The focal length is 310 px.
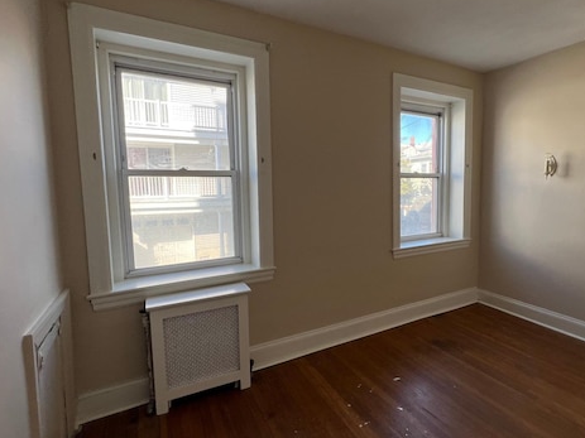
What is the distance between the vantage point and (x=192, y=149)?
7.40ft

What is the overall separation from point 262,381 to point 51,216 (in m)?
1.56

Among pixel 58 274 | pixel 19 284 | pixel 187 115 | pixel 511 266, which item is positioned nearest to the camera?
pixel 19 284

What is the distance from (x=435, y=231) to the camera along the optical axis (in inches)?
129

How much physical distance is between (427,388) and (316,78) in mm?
2300

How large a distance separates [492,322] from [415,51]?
2.60 m

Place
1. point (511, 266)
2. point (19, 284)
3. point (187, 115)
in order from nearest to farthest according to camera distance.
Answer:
point (19, 284) → point (187, 115) → point (511, 266)

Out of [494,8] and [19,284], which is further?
[494,8]

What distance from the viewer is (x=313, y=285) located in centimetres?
248

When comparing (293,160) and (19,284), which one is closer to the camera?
(19,284)

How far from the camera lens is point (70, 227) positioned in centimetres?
188

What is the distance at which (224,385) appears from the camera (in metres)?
2.15

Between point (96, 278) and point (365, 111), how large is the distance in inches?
85.4

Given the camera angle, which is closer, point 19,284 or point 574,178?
point 19,284

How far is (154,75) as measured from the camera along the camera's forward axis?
213cm

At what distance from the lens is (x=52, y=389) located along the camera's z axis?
1.57m

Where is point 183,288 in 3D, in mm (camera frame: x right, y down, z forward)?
(-666, 438, 2100)

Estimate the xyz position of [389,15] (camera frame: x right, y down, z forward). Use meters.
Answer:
(0.68, -1.40, 2.07)

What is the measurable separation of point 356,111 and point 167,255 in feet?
5.81

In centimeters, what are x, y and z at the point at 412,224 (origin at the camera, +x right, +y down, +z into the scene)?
(127, 5, 314)

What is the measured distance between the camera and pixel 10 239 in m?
1.23

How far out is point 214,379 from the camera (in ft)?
6.72

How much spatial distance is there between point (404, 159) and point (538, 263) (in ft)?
5.23
